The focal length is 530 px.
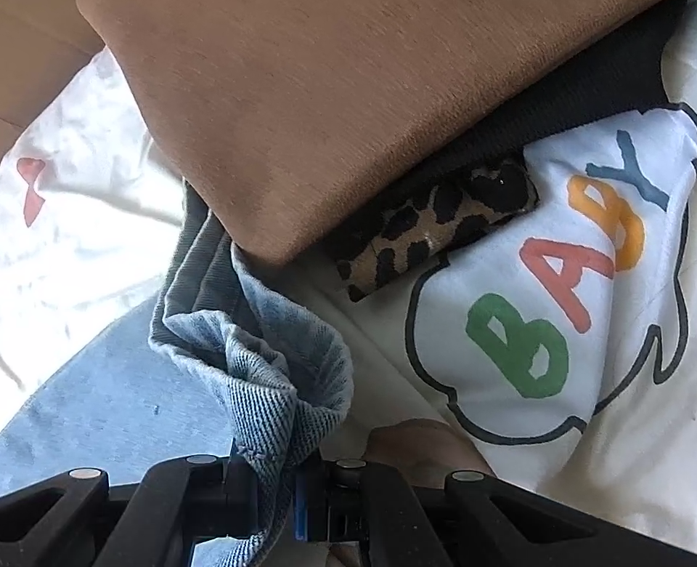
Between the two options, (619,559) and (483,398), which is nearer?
(619,559)

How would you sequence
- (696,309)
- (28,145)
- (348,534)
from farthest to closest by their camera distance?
(28,145)
(696,309)
(348,534)

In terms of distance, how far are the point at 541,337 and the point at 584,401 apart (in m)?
0.03

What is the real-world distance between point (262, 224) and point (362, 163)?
0.154 feet

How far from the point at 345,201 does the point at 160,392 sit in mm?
106

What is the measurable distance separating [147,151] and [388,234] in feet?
0.67

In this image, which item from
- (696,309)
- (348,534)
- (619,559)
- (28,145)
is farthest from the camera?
(28,145)

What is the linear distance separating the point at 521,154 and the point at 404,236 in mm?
65

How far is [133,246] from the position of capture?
0.31 metres

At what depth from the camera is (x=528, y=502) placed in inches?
3.12

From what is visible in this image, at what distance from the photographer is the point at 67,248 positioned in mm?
347

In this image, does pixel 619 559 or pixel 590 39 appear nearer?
pixel 619 559

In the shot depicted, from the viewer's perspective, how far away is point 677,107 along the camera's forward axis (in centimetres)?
19.2

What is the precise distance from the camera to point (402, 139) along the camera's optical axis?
0.19m

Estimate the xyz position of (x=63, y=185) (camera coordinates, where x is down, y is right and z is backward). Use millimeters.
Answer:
(-80, -221, -372)

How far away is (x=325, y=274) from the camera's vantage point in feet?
0.78

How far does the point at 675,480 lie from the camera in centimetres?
15.7

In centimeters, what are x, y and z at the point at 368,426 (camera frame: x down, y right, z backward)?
(5.8, 0.9, -21.2)

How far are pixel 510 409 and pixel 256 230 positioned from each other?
4.73 inches

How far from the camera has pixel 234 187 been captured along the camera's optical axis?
207 millimetres

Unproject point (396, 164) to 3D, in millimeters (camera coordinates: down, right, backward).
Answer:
(-43, 18, -193)

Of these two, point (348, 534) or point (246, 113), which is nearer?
point (348, 534)

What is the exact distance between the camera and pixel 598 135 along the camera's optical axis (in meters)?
0.21
